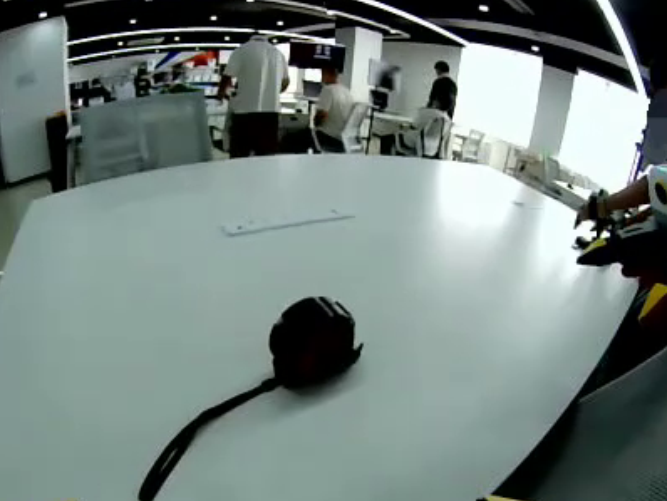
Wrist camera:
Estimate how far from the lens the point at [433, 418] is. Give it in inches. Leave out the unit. 12.7
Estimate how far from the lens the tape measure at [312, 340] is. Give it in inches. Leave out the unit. 12.9
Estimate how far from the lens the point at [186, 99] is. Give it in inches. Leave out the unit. 44.3
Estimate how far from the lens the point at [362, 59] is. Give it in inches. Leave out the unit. 215.6
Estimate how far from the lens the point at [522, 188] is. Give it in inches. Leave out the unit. 62.0
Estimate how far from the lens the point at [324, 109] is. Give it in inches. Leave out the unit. 129.4
